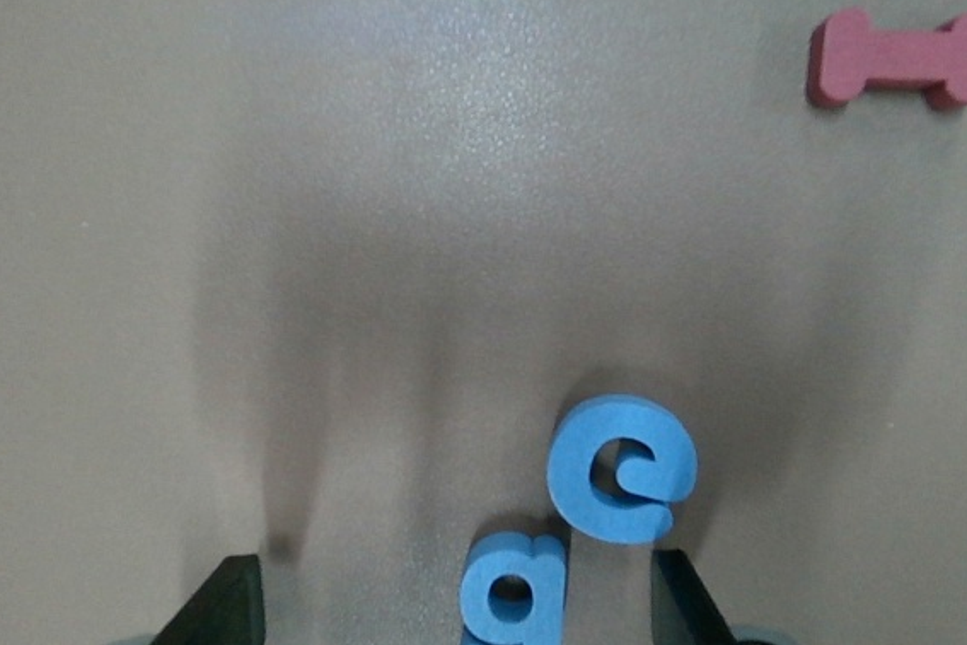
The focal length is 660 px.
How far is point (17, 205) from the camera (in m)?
0.15
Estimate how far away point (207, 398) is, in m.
0.15
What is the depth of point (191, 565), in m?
0.16
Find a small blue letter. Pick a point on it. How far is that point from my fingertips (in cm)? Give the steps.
Where the fingertips would meet: at (458, 562), depth: about 16.4 cm
Small blue letter: at (510, 642), depth: about 14.8 cm
Ahead = object depth - fingertip depth = 14.8 - 16.4 = -1.6 cm
Right of the fingertips: about 1.3 cm
Down from the fingertips: about 1.2 cm
Total distance = sqrt(ahead^2 + right^2 + down^2) = sqrt((-1.6)^2 + 1.3^2 + 1.2^2) = 2.4 cm
